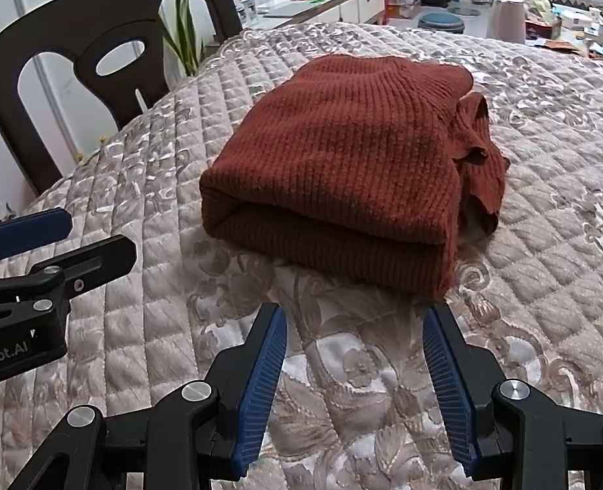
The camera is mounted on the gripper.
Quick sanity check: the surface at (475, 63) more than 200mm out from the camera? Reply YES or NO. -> YES
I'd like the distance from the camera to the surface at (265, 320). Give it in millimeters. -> 114mm from the camera.
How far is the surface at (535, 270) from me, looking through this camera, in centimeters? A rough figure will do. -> It's about 21cm away.
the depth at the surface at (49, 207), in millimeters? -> About 340mm.
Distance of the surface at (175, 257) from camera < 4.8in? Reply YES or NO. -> NO
